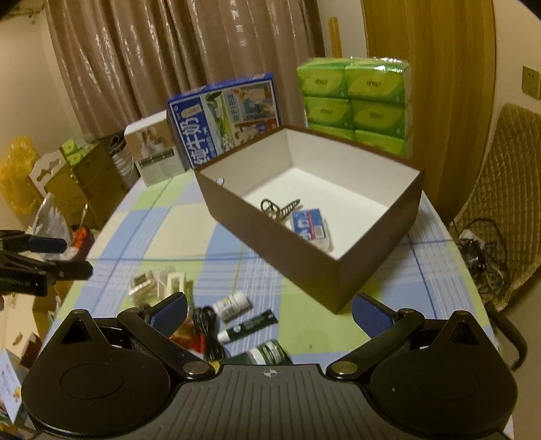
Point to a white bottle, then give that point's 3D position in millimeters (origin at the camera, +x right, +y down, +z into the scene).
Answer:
[232, 305], at (-52, 100, 343)

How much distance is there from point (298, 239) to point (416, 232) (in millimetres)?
262

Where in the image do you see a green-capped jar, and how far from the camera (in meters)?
(267,352), 0.272 meters

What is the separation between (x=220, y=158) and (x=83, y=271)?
361mm

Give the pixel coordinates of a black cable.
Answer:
[208,330]

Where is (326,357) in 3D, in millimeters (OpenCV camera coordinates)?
(72, 155, 285)

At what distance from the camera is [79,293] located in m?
0.436

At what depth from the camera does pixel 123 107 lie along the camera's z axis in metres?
1.372

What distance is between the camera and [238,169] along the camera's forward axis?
0.532 m

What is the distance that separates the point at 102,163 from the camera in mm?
1214

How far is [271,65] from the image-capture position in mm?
1264

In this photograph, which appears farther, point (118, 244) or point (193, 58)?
point (193, 58)

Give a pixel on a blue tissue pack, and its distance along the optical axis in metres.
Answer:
[309,225], 0.417 metres

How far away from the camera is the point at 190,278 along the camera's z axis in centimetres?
42.8

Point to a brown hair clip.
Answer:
(276, 210)

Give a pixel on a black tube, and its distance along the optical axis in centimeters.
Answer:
(249,327), 32.8 centimeters

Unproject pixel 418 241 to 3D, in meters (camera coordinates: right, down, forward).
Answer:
(0.262, 0.013, 0.388)

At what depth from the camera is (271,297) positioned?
1.216 ft

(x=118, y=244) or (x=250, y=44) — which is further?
(x=250, y=44)

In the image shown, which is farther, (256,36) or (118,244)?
(256,36)

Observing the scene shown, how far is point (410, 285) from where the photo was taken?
332 mm

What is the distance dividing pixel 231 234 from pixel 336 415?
1.501 ft

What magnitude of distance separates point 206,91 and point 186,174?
260 mm
